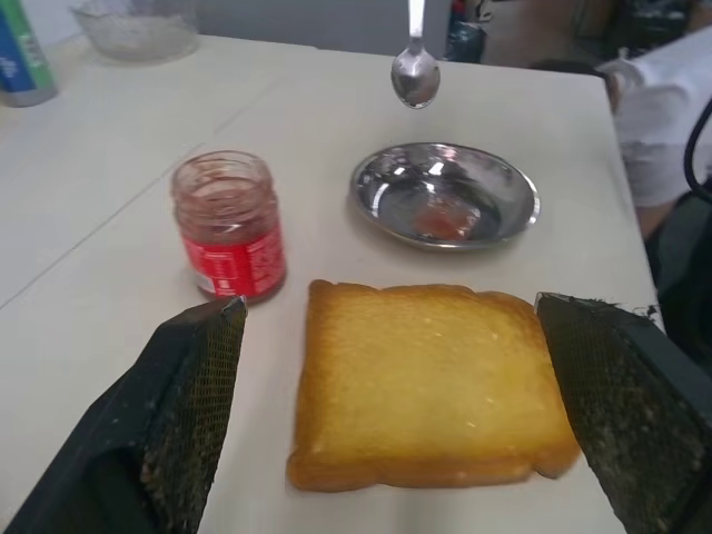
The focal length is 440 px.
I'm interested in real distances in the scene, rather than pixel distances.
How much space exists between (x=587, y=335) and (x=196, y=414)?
2.69 inches

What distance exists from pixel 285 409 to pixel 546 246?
0.213m

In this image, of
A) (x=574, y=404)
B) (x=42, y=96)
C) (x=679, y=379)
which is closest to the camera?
(x=679, y=379)

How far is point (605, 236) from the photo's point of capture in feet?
1.057

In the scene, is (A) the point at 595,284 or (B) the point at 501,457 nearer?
(B) the point at 501,457

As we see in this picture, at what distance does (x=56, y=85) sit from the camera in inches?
21.28

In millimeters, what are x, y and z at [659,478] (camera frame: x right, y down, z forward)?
(43, 30, 62)

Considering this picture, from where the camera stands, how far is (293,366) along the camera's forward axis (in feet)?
0.780

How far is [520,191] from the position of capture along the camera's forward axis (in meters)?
0.328

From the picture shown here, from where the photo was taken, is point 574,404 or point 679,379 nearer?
point 679,379

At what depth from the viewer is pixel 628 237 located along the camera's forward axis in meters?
0.321

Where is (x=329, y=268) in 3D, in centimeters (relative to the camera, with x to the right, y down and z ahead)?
(-1.8, -0.2, 29.3)

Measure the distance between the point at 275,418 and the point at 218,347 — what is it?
0.484 feet

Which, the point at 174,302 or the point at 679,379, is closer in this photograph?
the point at 679,379

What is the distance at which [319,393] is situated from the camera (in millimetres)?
201

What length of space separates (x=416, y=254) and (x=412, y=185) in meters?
0.078

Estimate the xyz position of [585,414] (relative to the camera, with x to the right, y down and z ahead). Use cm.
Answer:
(4.2, 2.6, 8.0)

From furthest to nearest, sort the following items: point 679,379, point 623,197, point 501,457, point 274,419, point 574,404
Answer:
1. point 623,197
2. point 274,419
3. point 501,457
4. point 574,404
5. point 679,379

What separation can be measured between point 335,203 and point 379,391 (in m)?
0.185

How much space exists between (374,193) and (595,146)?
0.244 metres

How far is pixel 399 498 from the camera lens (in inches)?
7.44

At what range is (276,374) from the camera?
0.234 m

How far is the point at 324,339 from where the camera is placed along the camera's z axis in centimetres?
22.3
